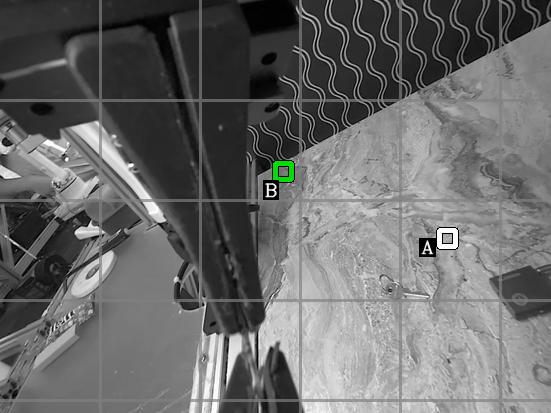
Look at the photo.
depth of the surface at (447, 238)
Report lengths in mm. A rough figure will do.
I'd estimate 361 millimetres.
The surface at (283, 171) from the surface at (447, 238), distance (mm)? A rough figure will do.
About 343 millimetres, straight-line.
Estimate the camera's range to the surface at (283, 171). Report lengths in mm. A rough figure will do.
635 millimetres from the camera.
